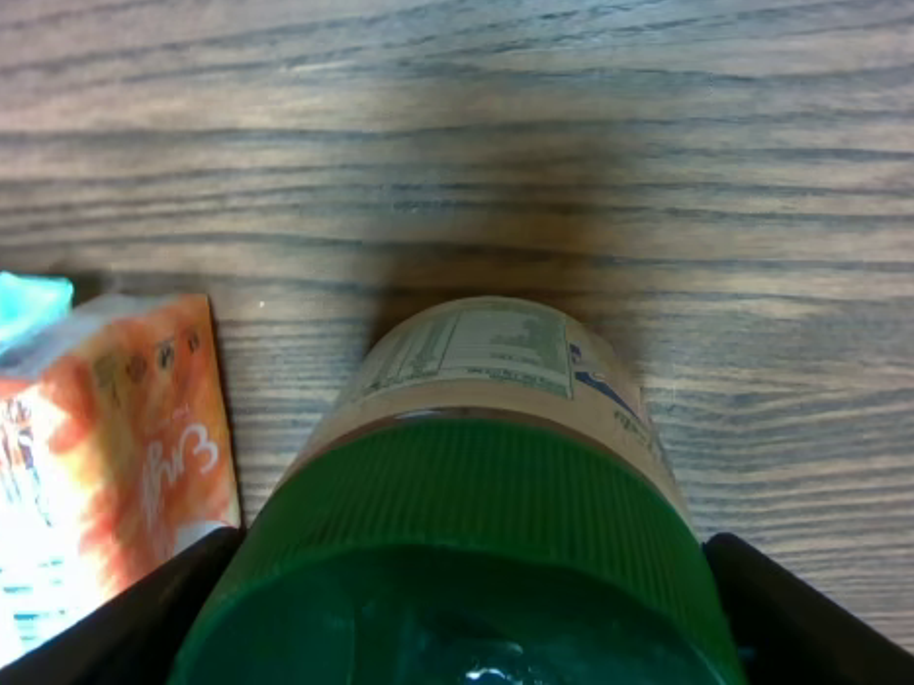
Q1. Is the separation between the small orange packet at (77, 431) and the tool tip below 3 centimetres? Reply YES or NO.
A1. NO.

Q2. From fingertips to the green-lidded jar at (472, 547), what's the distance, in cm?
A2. 3.5 centimetres, roughly.

